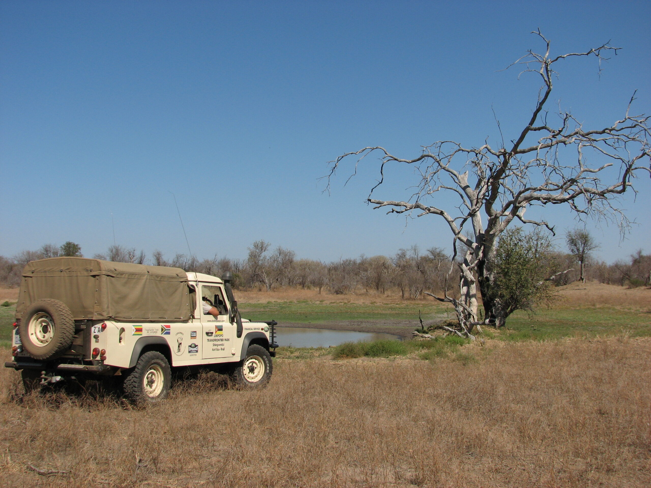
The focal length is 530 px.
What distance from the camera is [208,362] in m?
10.1

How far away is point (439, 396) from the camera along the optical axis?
380 inches

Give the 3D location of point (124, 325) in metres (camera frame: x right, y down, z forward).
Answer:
(-3.29, 1.33, 8.60)

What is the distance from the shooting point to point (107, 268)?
8.65 metres

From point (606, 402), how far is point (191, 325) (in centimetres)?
749

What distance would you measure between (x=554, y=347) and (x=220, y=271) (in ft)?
189

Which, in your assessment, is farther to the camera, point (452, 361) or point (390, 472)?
point (452, 361)

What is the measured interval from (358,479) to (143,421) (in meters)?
3.66

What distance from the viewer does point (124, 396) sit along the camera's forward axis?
8.69 metres

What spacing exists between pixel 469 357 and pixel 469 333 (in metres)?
5.57

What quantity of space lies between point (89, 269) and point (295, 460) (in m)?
4.84

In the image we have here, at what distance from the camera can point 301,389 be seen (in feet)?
33.9

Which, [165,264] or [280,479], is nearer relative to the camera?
[280,479]

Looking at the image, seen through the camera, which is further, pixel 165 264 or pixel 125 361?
pixel 165 264

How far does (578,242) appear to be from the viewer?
76.2 meters

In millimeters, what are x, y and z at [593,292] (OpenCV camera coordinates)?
(27767, 5069, 54406)

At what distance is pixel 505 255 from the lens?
22.5m

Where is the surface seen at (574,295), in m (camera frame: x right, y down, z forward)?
(25.26, 5.22, 53.28)

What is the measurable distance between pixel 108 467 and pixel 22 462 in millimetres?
1057

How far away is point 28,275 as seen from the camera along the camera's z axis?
9102 millimetres

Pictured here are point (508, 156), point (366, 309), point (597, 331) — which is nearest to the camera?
point (508, 156)

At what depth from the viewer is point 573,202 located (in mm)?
20141

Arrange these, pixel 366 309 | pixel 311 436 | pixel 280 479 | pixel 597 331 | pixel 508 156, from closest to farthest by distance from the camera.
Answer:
pixel 280 479, pixel 311 436, pixel 508 156, pixel 597 331, pixel 366 309
